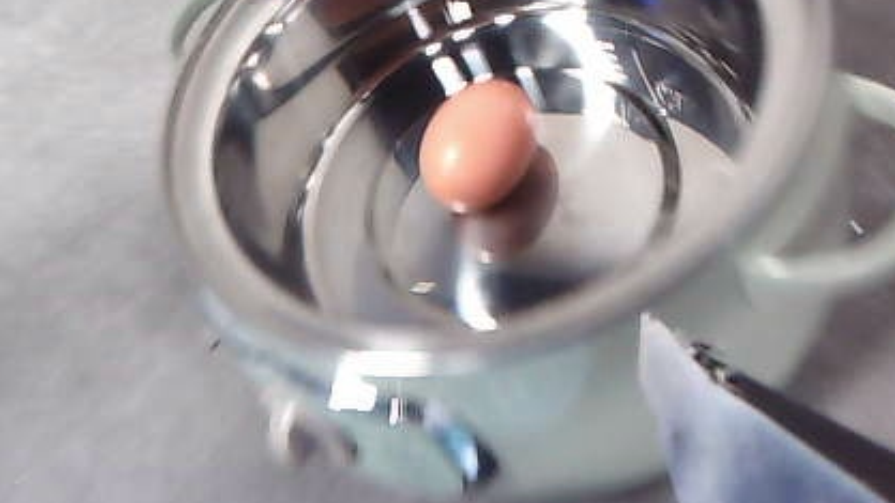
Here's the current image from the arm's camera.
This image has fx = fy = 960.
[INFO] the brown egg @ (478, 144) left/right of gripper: right
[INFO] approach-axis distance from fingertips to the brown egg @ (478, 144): 241 mm
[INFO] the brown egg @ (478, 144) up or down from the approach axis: down
